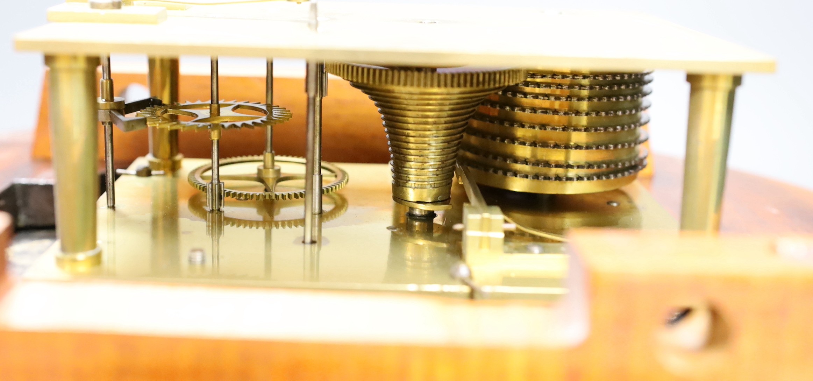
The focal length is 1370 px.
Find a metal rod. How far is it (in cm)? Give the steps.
Pixel: (75, 155)
Opposite edges: (71, 55), (78, 260)
Size in pixels = √((78 - 71)² + (260 - 55)²) = 205 px
Real size ≈ 4.9 cm
Distance from the camera = focal length × real size / size in pixels = 1370 × 4.9 / 205 = 32.7 cm
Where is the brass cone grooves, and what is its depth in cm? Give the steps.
Pixel: (424, 120)
Opposite edges: (419, 207), (428, 68)
Size in pixels = √((428 - 419)² + (207 - 68)²) = 139 px
Real size ≈ 3.9 cm
Distance from the camera = focal length × real size / size in pixels = 1370 × 3.9 / 139 = 38.4 cm
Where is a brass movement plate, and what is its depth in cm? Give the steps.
Pixel: (346, 246)
Opposite edges: (23, 275), (672, 226)
Size in pixels = √((672 - 23)² + (275 - 226)²) = 651 px
Real size ≈ 17.9 cm
Distance from the camera = focal length × real size / size in pixels = 1370 × 17.9 / 651 = 37.7 cm
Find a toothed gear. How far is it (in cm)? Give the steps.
Pixel: (425, 76)
Opposite edges: (326, 70), (524, 78)
Size in pixels = √((524 - 326)² + (78 - 70)²) = 198 px
Real size ≈ 5.3 cm
Distance from the camera = focal length × real size / size in pixels = 1370 × 5.3 / 198 = 36.7 cm
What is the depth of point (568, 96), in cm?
40.2
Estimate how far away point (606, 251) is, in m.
0.292
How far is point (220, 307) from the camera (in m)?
0.298
